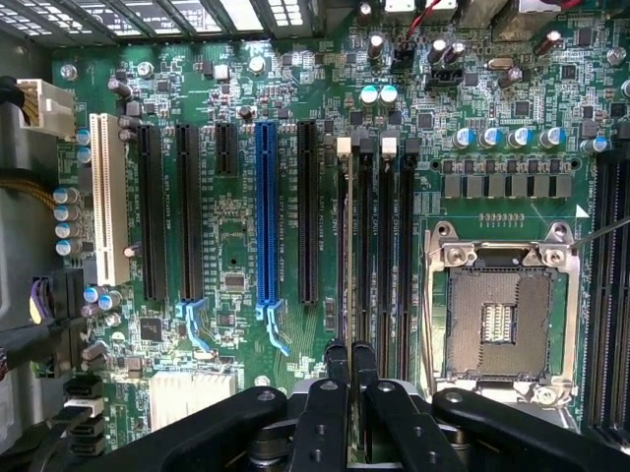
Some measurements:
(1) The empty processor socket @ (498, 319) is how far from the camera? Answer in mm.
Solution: Approximately 194 millimeters.
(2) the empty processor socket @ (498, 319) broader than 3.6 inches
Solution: no
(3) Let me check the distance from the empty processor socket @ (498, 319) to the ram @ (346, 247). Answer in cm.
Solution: Somewhere around 8.5 centimeters.
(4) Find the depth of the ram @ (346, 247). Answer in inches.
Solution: Approximately 7.8 inches.
